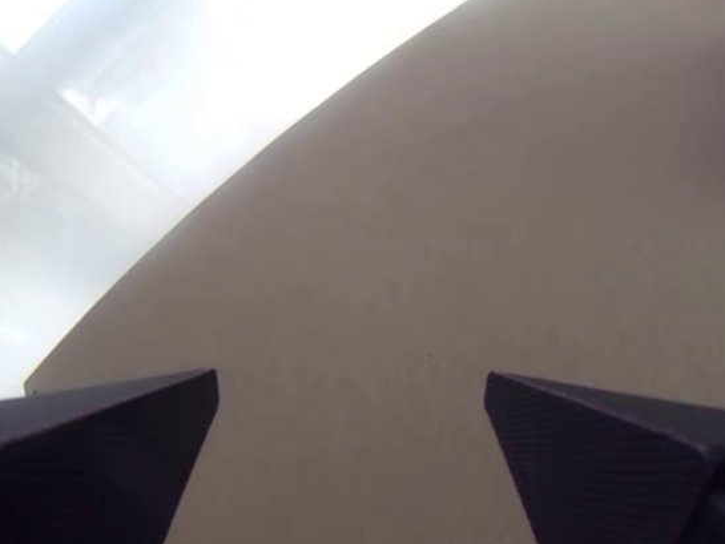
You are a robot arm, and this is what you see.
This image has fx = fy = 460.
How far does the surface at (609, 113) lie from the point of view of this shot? approximately 309 mm
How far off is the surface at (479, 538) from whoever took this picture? approximately 233 mm
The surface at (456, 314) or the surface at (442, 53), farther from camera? the surface at (442, 53)
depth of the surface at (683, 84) approximately 293 mm
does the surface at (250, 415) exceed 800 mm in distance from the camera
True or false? false
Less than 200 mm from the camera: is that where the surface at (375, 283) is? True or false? false
